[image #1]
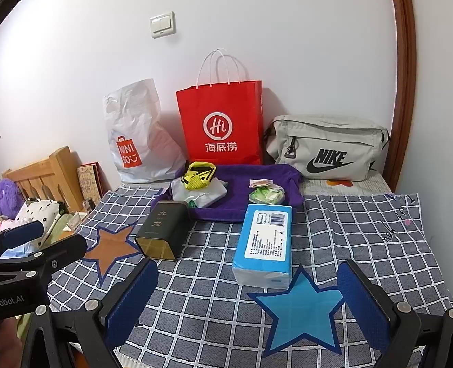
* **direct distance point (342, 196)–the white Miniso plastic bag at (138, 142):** 58.4 centimeters
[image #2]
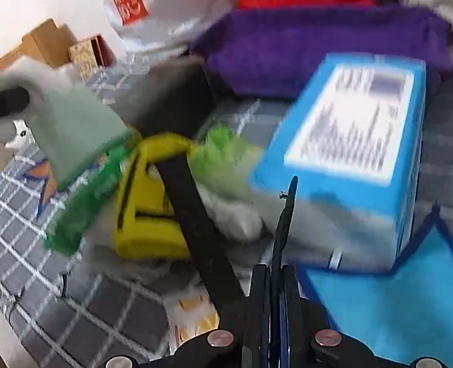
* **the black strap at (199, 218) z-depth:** 21.1 centimeters
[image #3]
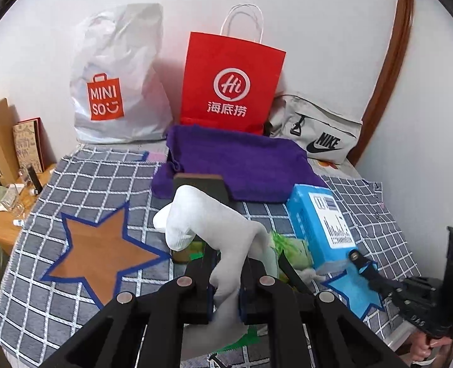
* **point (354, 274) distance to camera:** 27.3 centimeters
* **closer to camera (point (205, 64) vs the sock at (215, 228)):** The sock at (215, 228)
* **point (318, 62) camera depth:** 49.0 centimeters
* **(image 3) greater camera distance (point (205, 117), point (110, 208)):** Point (205, 117)
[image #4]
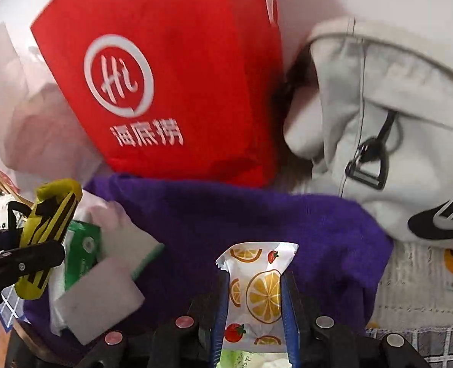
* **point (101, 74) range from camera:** 17.8 centimeters
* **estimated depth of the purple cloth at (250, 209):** 21.1 centimeters
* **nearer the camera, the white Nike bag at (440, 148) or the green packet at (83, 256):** The white Nike bag
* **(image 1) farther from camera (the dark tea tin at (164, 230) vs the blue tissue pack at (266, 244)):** The dark tea tin
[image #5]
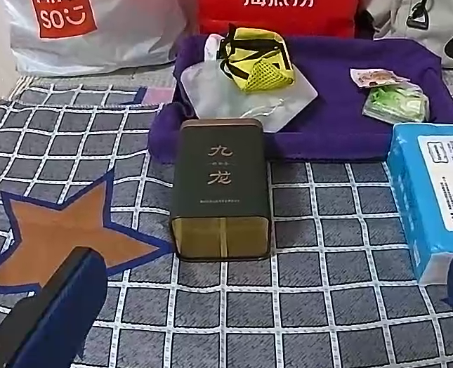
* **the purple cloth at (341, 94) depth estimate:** 52.7 centimeters
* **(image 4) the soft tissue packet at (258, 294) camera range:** 10.5 centimeters
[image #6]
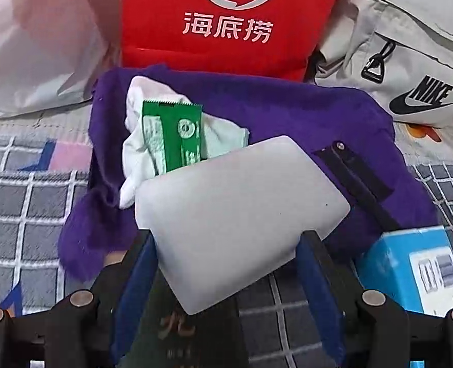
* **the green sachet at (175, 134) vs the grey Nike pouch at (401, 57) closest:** The green sachet
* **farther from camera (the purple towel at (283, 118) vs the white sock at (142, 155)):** The purple towel
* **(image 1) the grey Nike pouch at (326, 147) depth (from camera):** 52.7 centimeters
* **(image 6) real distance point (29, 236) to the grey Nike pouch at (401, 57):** 46.6 centimeters
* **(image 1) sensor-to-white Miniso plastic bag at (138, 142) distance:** 56.6 centimeters
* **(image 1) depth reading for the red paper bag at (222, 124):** 58.4 centimeters
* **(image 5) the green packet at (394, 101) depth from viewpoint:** 47.8 centimeters
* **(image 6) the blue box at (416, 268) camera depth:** 22.1 centimeters
